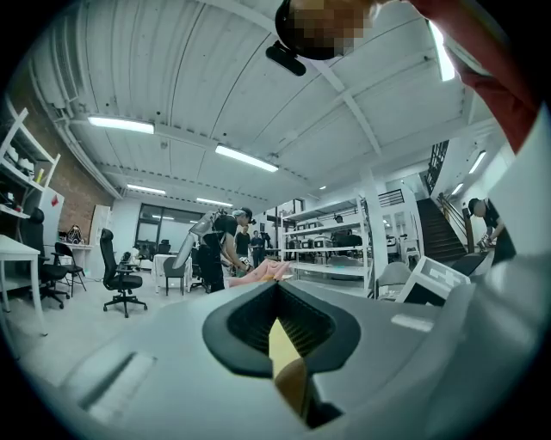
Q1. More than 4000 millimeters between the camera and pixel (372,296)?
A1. no

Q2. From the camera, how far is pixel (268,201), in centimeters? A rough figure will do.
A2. I'd estimate 490 centimeters.

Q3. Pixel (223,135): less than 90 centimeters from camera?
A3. no

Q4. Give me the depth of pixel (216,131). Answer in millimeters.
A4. Depth: 1786 millimeters.

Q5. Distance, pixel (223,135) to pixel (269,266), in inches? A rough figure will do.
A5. Roughly 88 inches in a straight line.

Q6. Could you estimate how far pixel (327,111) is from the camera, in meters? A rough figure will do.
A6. Looks like 1.45 meters.

